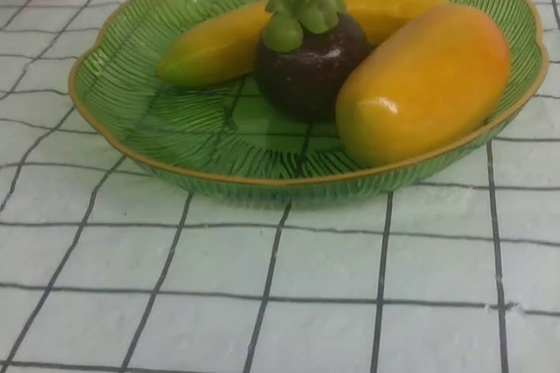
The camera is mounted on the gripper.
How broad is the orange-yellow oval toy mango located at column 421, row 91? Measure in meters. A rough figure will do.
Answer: The orange-yellow oval toy mango located at column 421, row 91 is approximately 0.06 m in width.
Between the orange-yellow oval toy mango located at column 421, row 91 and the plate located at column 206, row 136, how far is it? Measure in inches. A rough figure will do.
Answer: The orange-yellow oval toy mango located at column 421, row 91 lies at a distance from the plate located at column 206, row 136 of about 5 in.
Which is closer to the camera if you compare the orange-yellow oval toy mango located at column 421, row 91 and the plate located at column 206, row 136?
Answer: Between the orange-yellow oval toy mango located at column 421, row 91 and the plate located at column 206, row 136, the one more in the foreground is the orange-yellow oval toy mango.
